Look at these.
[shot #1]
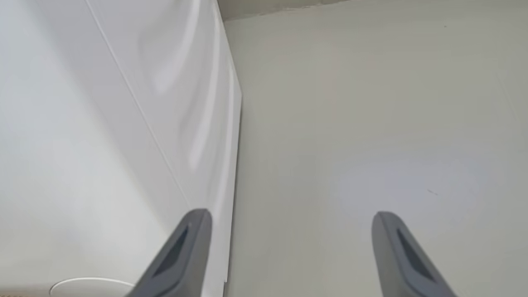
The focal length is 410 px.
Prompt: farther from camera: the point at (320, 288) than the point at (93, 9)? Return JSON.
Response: {"value": true}

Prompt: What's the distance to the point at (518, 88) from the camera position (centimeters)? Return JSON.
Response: {"value_cm": 63.1}

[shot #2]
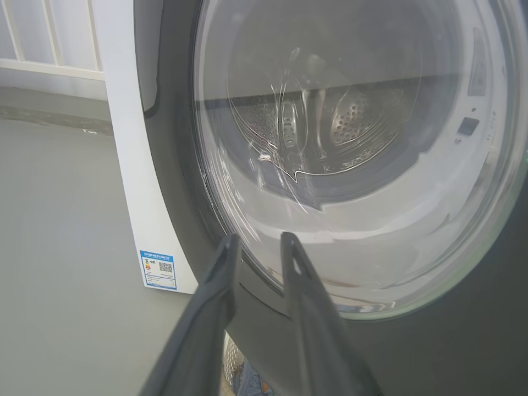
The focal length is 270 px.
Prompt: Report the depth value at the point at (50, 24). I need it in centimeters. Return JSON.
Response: {"value_cm": 98.6}

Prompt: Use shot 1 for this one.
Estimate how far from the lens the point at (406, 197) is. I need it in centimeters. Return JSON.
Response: {"value_cm": 52.9}

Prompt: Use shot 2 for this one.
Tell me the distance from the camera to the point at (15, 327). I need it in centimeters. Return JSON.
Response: {"value_cm": 50.2}

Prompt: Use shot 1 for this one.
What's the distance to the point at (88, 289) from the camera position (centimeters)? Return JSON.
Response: {"value_cm": 39.7}

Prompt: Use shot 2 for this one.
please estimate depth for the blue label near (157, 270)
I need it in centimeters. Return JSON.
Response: {"value_cm": 54.1}

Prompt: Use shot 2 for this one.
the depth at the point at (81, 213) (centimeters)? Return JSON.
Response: {"value_cm": 76.9}

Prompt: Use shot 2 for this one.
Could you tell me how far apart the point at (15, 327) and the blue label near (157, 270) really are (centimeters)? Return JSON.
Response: {"value_cm": 28.4}

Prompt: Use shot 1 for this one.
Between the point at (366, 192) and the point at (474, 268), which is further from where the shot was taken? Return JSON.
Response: {"value": "point at (366, 192)"}

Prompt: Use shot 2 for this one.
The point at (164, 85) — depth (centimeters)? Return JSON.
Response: {"value_cm": 31.1}

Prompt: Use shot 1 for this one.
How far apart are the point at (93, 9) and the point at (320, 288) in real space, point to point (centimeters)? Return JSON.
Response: {"value_cm": 36.5}

